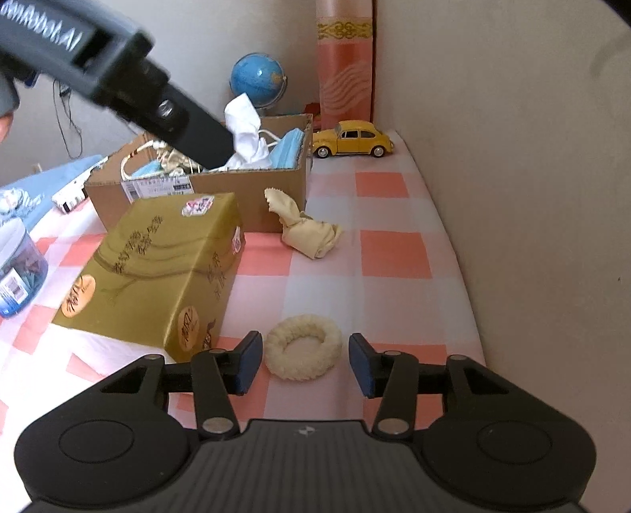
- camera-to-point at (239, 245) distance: 9.0 inches.
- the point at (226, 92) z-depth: 42.8 inches.
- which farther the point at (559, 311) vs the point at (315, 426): The point at (559, 311).
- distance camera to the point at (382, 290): 8.3 inches.
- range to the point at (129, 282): 5.6 inches.
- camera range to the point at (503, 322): 6.2 inches.
